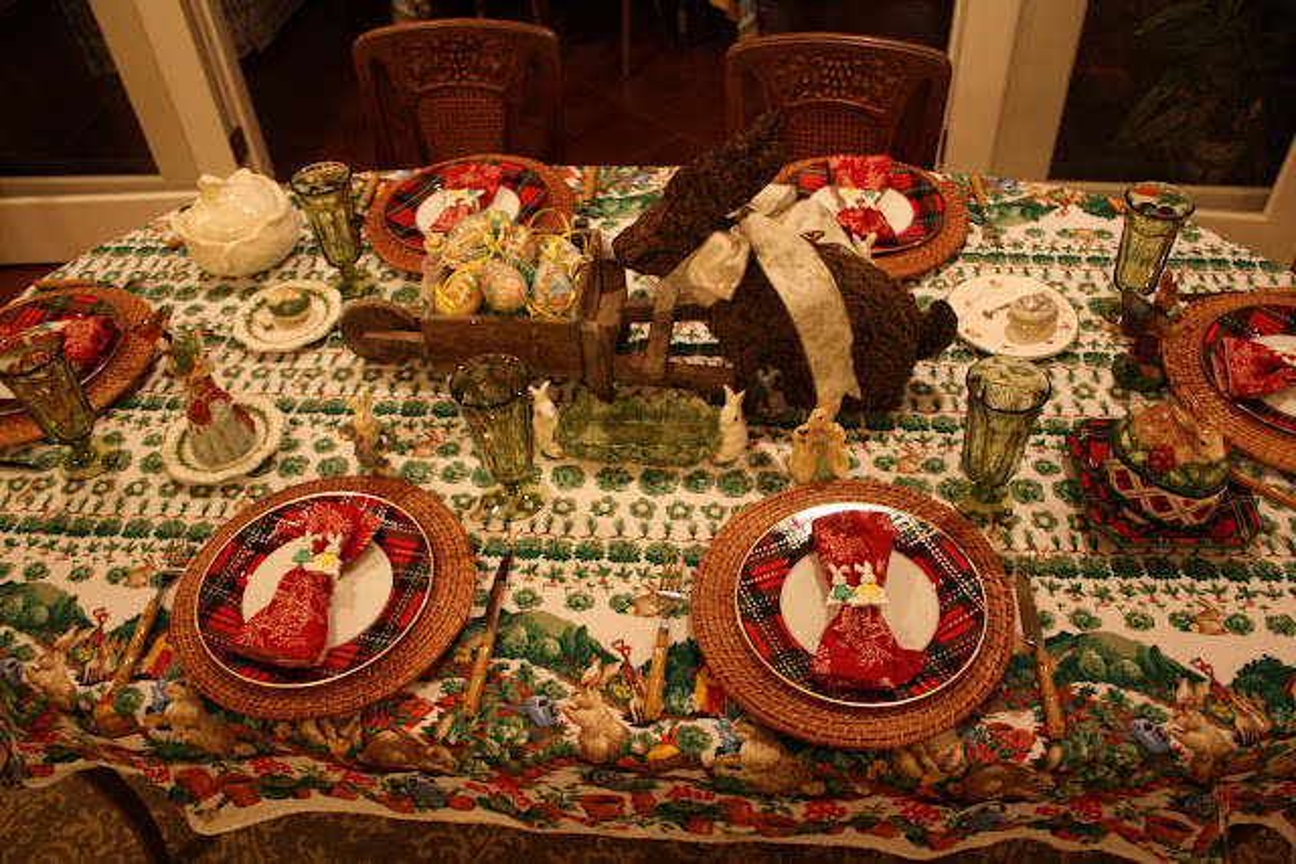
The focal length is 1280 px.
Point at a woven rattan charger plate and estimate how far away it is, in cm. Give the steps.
Location: (806, 707)
Edge pixels: (693, 601), (1009, 654)
Apparent size = sqrt((1009 - 693)^2 + (654 - 601)^2) = 320 px
Physical size ≈ 33.9 cm
Depth = focal length * physical size / apparent size = 1280 * 33.9 / 320 = 135.6 cm
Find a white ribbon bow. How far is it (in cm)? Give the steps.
Location: (786, 274)
Edge pixels: (734, 211), (859, 395)
Apparent size = sqrt((859 - 734)^2 + (395 - 211)^2) = 222 px
Physical size ≈ 27.1 cm
Depth = focal length * physical size / apparent size = 1280 * 27.1 / 222 = 156.3 cm
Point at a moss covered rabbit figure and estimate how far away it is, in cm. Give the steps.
Location: (776, 298)
Edge pixels: (671, 185), (906, 383)
Apparent size = sqrt((906 - 671)^2 + (383 - 185)^2) = 307 px
Physical size ≈ 37.7 cm
Depth = focal length * physical size / apparent size = 1280 * 37.7 / 307 = 157.2 cm
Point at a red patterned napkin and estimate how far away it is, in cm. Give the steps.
Location: (859, 606)
Edge pixels: (847, 510), (869, 688)
Apparent size = sqrt((869 - 847)^2 + (688 - 510)^2) = 179 px
Physical size ≈ 19.2 cm
Depth = focal length * physical size / apparent size = 1280 * 19.2 / 179 = 137.3 cm
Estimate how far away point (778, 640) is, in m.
1.374
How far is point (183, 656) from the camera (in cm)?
140.5
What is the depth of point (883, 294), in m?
1.576
